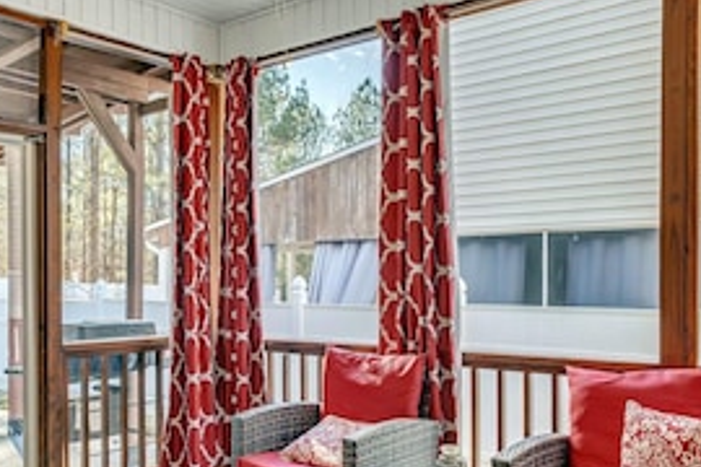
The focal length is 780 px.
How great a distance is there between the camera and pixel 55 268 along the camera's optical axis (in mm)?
3823

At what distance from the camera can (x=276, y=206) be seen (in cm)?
500

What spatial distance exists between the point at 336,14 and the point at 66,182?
172 cm

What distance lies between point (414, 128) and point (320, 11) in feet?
3.44

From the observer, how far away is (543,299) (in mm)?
5078

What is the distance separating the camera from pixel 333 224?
4.95 meters

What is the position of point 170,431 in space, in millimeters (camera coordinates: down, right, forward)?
(1152, -1053, 4357)

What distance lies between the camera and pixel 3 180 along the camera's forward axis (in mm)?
3727

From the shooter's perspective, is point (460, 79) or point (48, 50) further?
point (460, 79)

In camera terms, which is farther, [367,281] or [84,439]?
[367,281]

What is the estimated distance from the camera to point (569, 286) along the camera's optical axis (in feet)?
16.3

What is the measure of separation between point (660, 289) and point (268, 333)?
2.40 metres

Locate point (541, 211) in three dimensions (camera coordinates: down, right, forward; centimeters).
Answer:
(-12, 116, 512)

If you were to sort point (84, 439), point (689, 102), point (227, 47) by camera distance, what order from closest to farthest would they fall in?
1. point (689, 102)
2. point (84, 439)
3. point (227, 47)

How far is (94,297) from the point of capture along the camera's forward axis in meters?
4.12

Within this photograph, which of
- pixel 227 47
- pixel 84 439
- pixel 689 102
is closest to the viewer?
pixel 689 102

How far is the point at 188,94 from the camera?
4.53 metres

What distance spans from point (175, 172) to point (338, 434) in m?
1.87

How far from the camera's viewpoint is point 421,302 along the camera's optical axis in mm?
3769

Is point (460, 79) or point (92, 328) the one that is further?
point (460, 79)

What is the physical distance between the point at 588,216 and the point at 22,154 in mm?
3269

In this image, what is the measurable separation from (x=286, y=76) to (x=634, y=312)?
8.03ft

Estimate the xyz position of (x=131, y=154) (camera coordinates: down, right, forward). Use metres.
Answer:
(-0.45, -1.28, 4.41)
